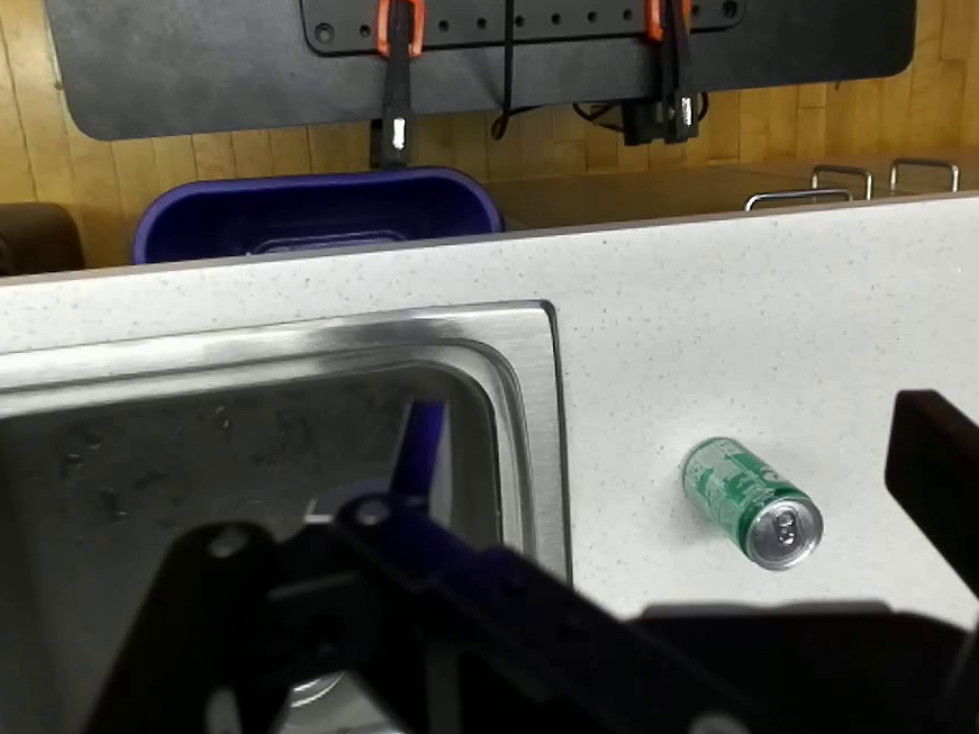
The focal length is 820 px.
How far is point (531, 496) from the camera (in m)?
0.596
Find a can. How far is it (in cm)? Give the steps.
Pixel: (740, 492)
Edge pixels: (696, 446), (807, 555)
Apparent span = √((807 − 696)² + (555 − 446)²) = 156 px
Physical span ≈ 10.8 cm
Depth = focal length × physical span ÷ apparent span = 820 × 10.8 ÷ 156 = 56.8 cm
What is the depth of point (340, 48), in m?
0.524
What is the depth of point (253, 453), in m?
0.674
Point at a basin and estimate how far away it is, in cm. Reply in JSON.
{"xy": [45, 459], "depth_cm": 63.5}
